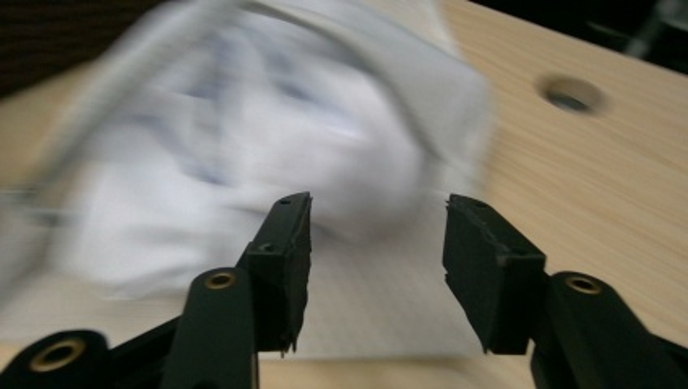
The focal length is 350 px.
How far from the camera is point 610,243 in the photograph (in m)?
0.192

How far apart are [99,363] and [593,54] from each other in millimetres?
380

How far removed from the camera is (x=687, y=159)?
0.226 meters

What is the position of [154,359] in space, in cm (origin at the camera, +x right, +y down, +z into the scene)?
(-3.4, 3.0, 6.3)

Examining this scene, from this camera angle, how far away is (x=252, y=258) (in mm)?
71

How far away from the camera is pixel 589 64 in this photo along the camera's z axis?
29.0 cm

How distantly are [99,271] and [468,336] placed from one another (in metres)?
0.183

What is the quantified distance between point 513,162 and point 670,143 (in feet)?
0.362

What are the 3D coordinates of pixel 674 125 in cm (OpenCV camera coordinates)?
(23.1, -4.8, 24.5)

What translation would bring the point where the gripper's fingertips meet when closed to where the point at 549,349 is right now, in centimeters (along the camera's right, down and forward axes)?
(3.0, 2.3, -4.6)

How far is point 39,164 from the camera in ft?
0.760

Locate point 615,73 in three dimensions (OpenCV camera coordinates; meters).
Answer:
(0.219, -0.097, 0.281)

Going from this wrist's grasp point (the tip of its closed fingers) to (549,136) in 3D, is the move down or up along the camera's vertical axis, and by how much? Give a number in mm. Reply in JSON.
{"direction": "up", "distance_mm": 46}

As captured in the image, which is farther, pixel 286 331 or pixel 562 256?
pixel 562 256

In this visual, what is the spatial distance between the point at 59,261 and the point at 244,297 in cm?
18.4

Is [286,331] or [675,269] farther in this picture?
[675,269]

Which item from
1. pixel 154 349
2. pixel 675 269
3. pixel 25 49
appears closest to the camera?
pixel 154 349

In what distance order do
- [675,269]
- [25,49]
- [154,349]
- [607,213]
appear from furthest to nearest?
1. [25,49]
2. [607,213]
3. [675,269]
4. [154,349]

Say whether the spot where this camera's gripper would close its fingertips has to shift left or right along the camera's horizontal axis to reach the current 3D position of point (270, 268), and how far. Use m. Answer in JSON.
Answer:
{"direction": "left", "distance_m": 0.024}

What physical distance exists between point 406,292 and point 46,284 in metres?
0.185

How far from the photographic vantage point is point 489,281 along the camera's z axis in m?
0.075

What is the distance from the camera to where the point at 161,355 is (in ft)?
0.209

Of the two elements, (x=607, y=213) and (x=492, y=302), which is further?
(x=607, y=213)

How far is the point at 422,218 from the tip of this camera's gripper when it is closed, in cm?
9.6

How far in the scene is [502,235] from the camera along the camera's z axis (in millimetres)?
77

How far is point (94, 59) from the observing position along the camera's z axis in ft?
0.984
